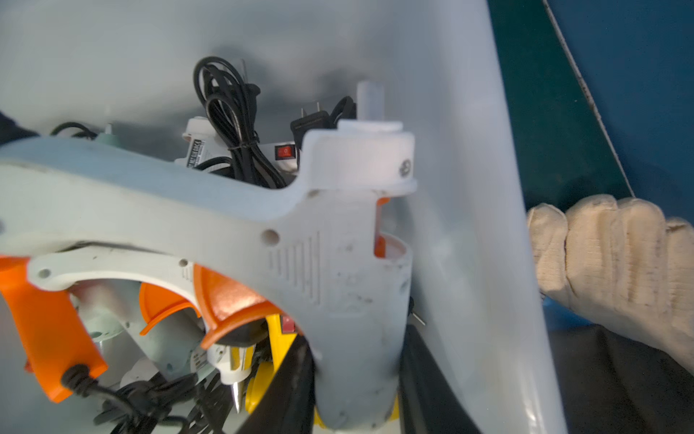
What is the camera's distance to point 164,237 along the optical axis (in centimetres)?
6.2

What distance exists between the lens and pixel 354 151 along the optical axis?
58 millimetres

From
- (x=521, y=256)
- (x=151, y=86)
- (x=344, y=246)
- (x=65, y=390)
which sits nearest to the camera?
(x=344, y=246)

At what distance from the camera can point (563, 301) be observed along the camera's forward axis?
7.55 inches

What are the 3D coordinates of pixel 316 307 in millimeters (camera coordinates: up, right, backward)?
(-26, -8, -68)

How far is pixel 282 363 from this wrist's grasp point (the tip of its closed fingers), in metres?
0.033

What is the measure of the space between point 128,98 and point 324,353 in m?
0.206

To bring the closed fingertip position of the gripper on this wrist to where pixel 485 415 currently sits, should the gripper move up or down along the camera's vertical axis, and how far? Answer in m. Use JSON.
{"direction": "down", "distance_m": 0.044}

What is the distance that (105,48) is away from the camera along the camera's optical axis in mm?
132

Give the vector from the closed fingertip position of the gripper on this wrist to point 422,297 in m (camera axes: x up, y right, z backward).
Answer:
(-0.015, 0.055, -0.099)

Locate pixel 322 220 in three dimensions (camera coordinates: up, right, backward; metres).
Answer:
(-0.003, -0.006, -0.062)

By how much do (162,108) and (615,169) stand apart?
0.365 metres

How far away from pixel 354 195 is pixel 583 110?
0.251 m

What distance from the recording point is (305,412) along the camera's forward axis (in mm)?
74

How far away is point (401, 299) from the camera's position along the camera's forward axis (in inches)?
2.80

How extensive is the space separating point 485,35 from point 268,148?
13.5 cm

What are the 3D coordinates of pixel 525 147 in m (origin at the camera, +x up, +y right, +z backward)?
(0.047, 0.150, -0.203)

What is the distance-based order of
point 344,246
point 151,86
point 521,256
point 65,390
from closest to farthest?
point 344,246, point 521,256, point 65,390, point 151,86

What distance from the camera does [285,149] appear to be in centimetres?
17.1

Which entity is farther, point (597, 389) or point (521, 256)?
point (597, 389)

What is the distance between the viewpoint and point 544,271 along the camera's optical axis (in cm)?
19.2

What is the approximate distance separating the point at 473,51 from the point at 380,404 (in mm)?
119

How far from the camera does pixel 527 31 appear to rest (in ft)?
0.668

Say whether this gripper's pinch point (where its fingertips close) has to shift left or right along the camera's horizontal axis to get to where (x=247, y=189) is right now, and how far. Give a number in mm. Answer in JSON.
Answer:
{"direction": "left", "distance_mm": 32}

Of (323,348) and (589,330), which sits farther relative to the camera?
(589,330)

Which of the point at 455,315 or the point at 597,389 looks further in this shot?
the point at 597,389

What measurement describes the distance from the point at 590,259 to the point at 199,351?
30.2cm
